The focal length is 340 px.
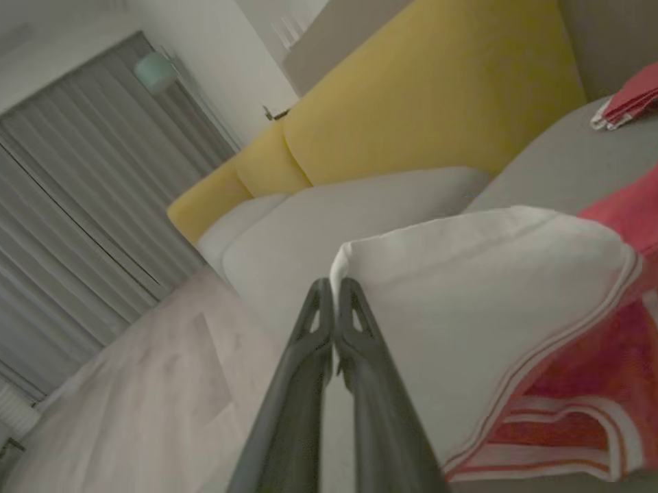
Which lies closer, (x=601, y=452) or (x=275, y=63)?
(x=601, y=452)

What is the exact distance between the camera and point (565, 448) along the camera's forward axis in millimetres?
182

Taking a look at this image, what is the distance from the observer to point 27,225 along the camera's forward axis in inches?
111.54

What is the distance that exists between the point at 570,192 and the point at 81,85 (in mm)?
3786

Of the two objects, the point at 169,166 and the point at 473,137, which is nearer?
the point at 473,137

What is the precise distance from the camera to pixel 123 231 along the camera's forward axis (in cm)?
314.3

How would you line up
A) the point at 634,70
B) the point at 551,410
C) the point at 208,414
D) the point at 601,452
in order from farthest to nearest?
the point at 208,414 > the point at 634,70 > the point at 551,410 > the point at 601,452

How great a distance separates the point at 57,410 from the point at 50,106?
8.143 feet

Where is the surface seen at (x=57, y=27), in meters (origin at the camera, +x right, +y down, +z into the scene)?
(-2.193, -1.772, 2.674)

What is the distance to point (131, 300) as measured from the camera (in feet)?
10.531

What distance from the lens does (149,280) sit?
326.0 centimetres

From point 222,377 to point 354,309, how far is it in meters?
1.401

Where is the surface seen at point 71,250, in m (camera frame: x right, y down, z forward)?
(-2.314, 0.039, 2.985)

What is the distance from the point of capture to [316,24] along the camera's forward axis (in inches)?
52.77

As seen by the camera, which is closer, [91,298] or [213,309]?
[213,309]

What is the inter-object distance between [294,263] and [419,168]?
1.496ft

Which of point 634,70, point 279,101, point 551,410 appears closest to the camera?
point 551,410

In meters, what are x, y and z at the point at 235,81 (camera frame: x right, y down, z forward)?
(-0.624, -1.103, 2.273)

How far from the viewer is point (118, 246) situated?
123.47 inches

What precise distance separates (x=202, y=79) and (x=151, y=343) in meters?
2.078

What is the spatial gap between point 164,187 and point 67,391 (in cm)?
193.6

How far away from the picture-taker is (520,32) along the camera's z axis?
0.648m

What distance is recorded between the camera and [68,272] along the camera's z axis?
2982 millimetres
